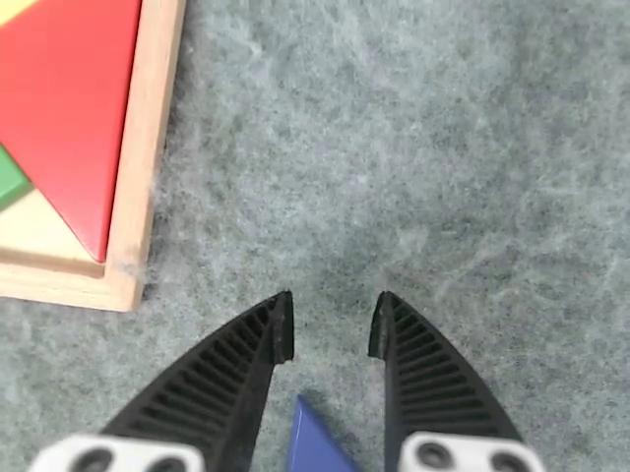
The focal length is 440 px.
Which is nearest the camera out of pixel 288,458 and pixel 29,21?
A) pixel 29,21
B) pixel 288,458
A
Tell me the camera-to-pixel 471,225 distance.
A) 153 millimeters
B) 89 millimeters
A
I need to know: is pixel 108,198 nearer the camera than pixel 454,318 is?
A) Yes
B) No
A
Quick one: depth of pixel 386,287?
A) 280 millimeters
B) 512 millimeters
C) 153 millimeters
C
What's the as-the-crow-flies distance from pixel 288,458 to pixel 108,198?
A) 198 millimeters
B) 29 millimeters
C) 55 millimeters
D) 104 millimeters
D
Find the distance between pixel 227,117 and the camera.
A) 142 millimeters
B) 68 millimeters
A
